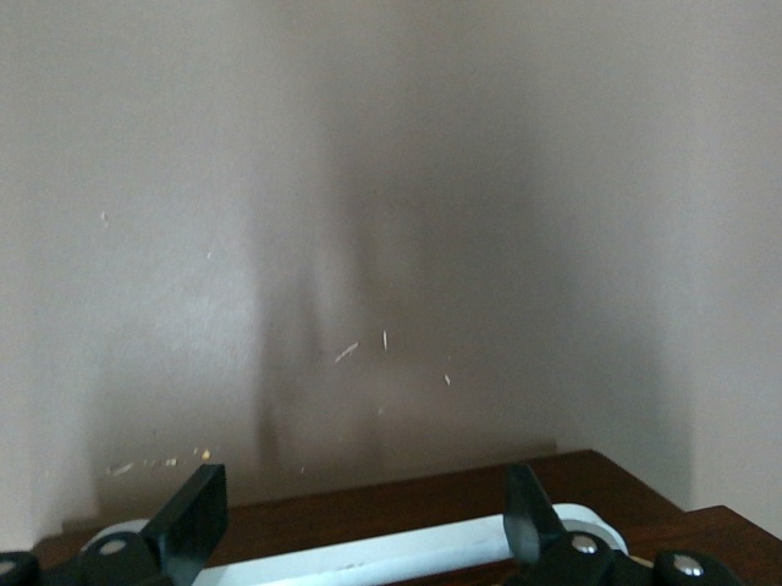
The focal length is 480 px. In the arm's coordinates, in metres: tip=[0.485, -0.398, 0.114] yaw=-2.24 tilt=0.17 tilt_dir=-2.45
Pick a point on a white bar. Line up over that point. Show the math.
White bar: pixel (403, 557)
Going straight down, the gripper lands at: (343, 378)
Offset right in the image ≈ 0.012 m
Offset up in the image ≈ -0.030 m
Image right, in the arm's axes = (cos(yaw), sin(yaw)) = (cos(-2.24), sin(-2.24)) = (-0.620, -0.784)
Image up, in the arm's axes = (-sin(yaw), cos(yaw)) = (0.784, -0.620)
Move = offset right × image right + offset up × image up = 0.012 × (-0.620, -0.784) + (-0.030) × (0.784, -0.620) = (-0.031, 0.009) m
Goal = tip + move = (0.485, -0.398) + (-0.031, 0.009) = (0.454, -0.389) m
Length of the move = √((-0.031)² + 0.009²) = 0.032 m
Lined up before the move (within 0.02 m)? 0.032 ≥ 0.02, so no
